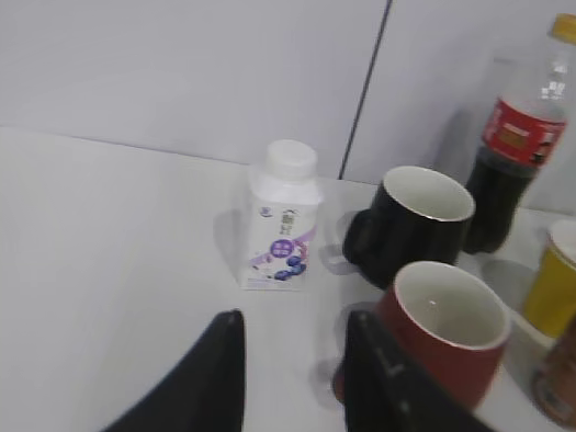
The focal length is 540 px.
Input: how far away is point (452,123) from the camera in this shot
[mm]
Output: 593mm.
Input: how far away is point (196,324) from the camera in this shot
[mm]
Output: 411mm.
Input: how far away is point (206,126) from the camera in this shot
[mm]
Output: 586mm.
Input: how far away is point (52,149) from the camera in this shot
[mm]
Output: 562mm.
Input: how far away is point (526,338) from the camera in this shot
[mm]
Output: 472mm.
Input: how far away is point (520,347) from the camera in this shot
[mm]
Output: 462mm.
